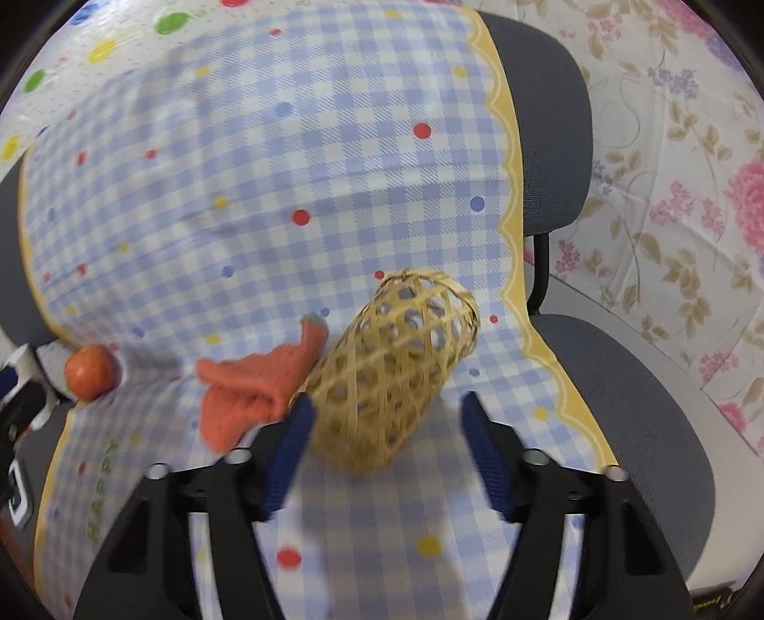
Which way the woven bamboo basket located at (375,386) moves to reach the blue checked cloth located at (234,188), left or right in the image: left.
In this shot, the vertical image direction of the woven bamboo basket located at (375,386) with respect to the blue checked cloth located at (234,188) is down.
